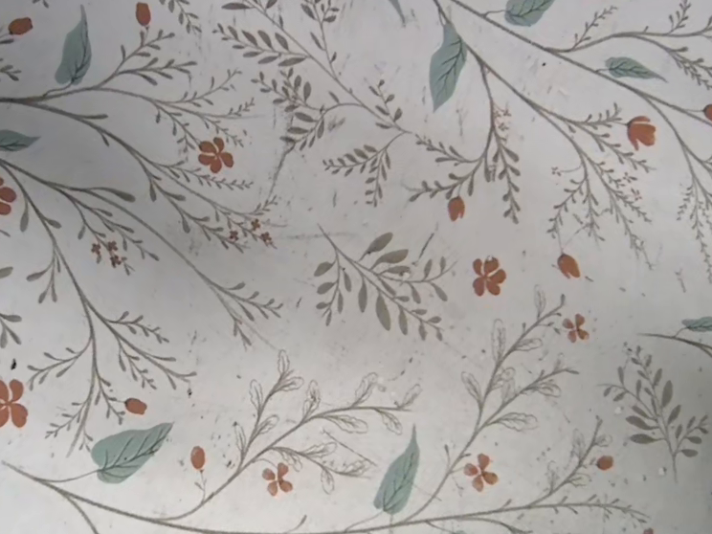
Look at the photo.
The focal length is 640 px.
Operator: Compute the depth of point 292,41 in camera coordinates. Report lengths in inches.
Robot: 11.7 in.
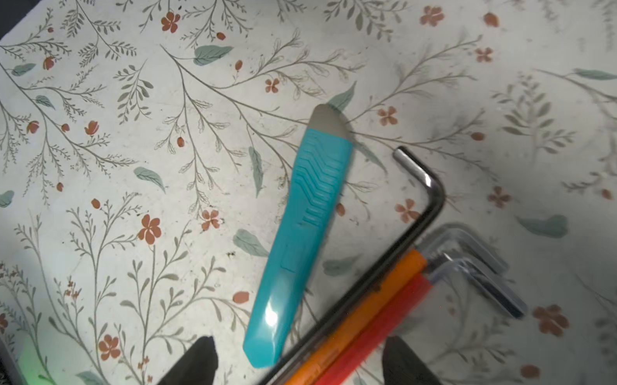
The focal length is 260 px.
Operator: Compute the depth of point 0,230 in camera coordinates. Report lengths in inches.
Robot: 7.8 in.
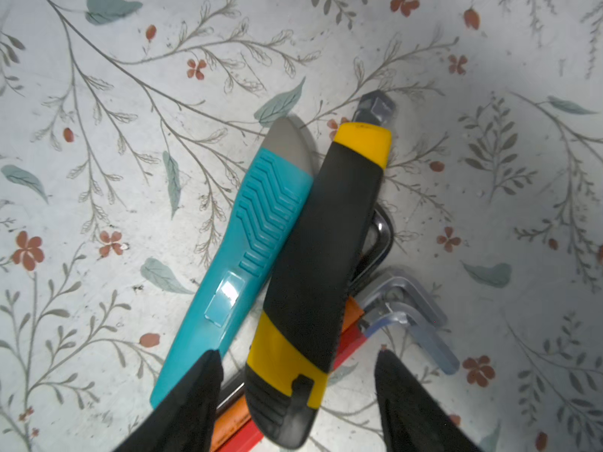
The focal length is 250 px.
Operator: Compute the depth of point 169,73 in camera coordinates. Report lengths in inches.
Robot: 5.6 in.
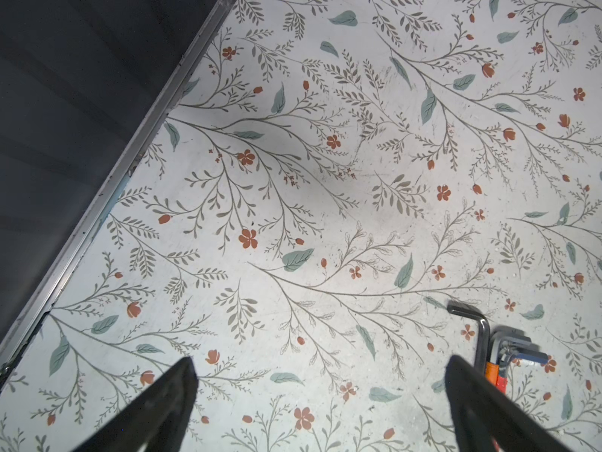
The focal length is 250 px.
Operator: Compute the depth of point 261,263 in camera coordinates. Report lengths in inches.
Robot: 9.8 in.
